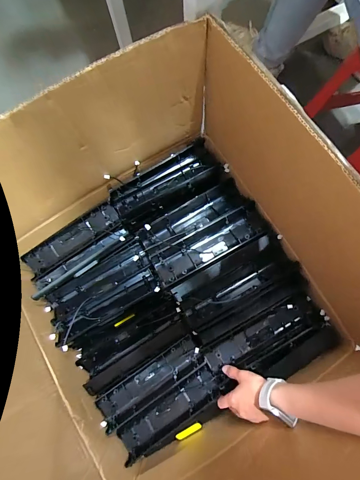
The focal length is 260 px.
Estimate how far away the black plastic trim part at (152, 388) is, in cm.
57.3
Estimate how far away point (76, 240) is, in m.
0.610
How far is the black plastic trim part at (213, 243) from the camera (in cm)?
55.7
